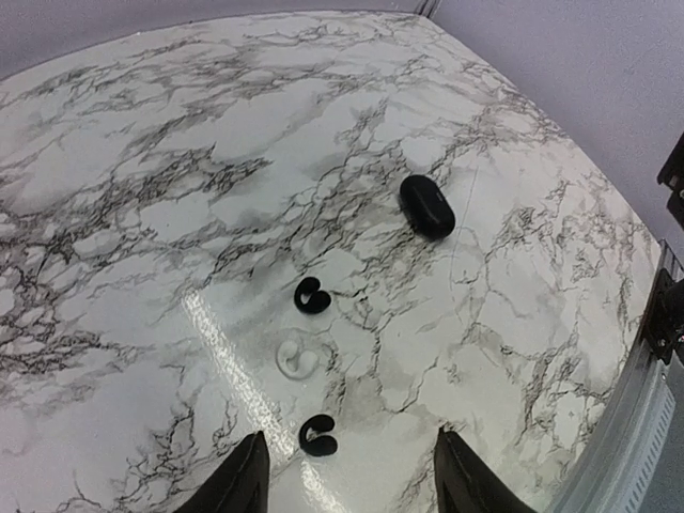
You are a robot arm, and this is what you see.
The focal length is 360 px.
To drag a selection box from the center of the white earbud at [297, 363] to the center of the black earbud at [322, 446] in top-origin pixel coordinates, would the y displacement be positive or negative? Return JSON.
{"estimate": "positive"}

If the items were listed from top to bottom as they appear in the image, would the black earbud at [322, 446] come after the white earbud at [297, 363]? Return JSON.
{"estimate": "yes"}

